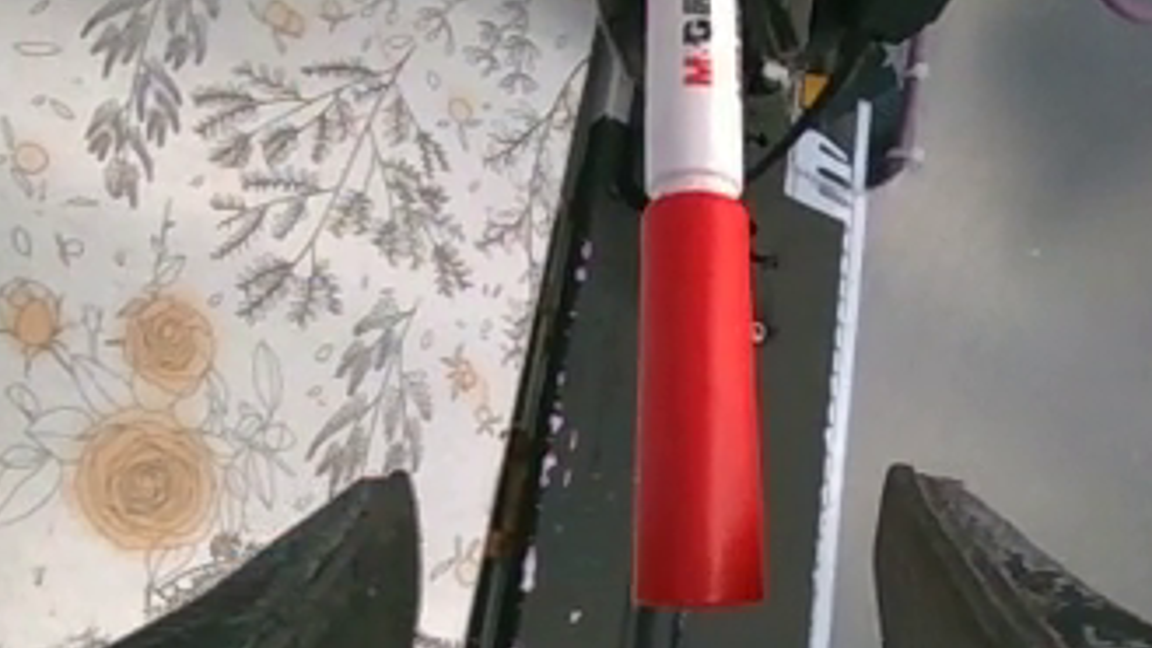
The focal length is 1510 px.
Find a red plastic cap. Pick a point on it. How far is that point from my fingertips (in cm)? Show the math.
Where the fingertips would meet: pixel (650, 511), depth: about 14.9 cm
Red plastic cap: pixel (702, 499), depth: about 14.1 cm
Ahead = object depth - fingertip depth = 14.1 - 14.9 = -0.8 cm
Right of the fingertips: about 0.5 cm
Down from the fingertips: about -0.2 cm
Total distance = sqrt(ahead^2 + right^2 + down^2) = sqrt((-0.8)^2 + 0.5^2 + (-0.2)^2) = 1.0 cm
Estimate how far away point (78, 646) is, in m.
0.40
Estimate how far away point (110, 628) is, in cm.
40.3
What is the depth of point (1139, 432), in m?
0.71
